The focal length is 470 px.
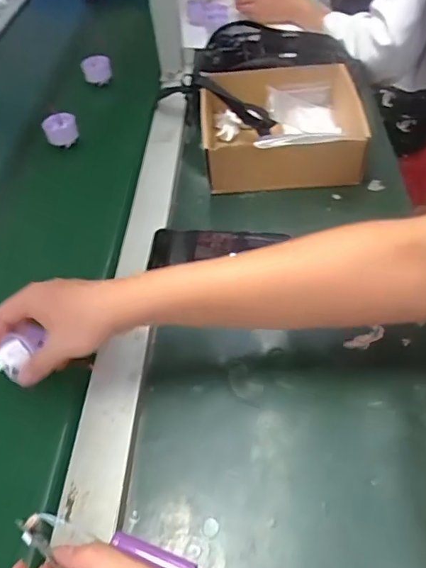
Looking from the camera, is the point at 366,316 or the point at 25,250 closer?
the point at 366,316

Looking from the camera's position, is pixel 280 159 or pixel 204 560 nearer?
pixel 204 560

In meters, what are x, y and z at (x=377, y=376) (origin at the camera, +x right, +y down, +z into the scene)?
(0.154, 0.087, 0.443)

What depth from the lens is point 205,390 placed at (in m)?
0.449

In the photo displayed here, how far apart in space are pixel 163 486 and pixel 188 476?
0.022 metres

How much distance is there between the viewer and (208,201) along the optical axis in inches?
24.69

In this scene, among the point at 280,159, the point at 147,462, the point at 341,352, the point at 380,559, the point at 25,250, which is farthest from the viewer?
the point at 25,250

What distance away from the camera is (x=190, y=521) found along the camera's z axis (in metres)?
0.371

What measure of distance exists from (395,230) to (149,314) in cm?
21.2

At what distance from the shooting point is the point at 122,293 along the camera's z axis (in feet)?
1.273

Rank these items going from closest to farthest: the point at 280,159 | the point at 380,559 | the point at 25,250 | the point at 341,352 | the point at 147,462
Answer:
the point at 380,559 < the point at 147,462 < the point at 341,352 < the point at 280,159 < the point at 25,250

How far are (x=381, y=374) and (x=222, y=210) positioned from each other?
0.288 metres

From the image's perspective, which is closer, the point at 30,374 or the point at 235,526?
the point at 235,526

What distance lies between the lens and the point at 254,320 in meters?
0.407

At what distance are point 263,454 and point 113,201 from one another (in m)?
0.521

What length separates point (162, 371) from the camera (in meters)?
0.479

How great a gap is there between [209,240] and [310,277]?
7.66 inches

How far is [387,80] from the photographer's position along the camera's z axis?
81.8cm

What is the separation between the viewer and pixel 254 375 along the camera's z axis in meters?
0.462

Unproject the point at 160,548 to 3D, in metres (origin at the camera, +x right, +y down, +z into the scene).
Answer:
(-0.039, 0.198, 0.358)

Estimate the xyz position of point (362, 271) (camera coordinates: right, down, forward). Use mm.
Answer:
(119, -10, 377)

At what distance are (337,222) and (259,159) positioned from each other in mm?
127

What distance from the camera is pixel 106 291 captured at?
391 millimetres
